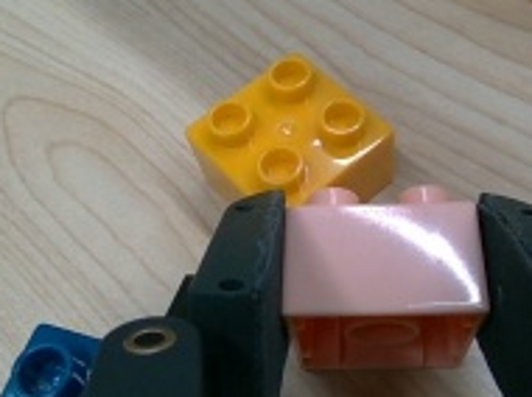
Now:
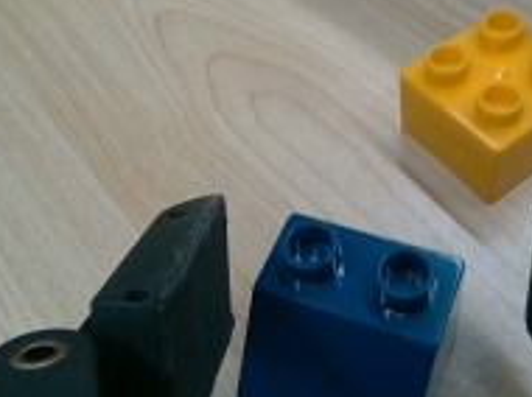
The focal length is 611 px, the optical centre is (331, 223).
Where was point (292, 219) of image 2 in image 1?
[30, 337]
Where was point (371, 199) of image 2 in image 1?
[169, 265]
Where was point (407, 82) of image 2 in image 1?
[193, 142]
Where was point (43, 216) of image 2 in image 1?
out of view
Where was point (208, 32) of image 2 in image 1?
[6, 70]
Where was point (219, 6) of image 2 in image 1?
[19, 39]
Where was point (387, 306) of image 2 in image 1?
moved
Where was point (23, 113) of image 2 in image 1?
out of view
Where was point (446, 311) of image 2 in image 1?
moved
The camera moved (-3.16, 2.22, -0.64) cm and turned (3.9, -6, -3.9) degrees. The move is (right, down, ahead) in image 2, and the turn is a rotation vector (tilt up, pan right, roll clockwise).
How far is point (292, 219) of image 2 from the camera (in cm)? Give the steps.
Same point in image 1: (30, 337)
Lens distortion: small
With the camera's turn undone = (30, 337) rotated by (-3.9, 6, 3.9) degrees = (94, 356)
Shift in x = 94 - 292 = -198 px
Pixels from centre = 94 - 331 = -237 px
Depth = (focal length * move right - pixels from centre * move ahead) / shift = (611 * (-3.16) - (-237) * (-0.64)) / (-198) = (-1930.76 - 151.68) / (-198) = -2082.44 / (-198) = 10.5 cm
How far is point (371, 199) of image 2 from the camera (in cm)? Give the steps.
Same point in image 1: (169, 265)
Lens distortion: small
With the camera's turn undone = (169, 265) rotated by (-3.9, 6, 3.9) degrees = (231, 297)
Shift in x = 231 - 371 = -140 px
Pixels from centre = 231 - 331 = -100 px
Depth = (focal length * move right - pixels from centre * move ahead) / shift = (611 * (-3.16) - (-100) * (-0.64)) / (-140) = (-1930.76 - 64) / (-140) = -1994.76 / (-140) = 14.2 cm
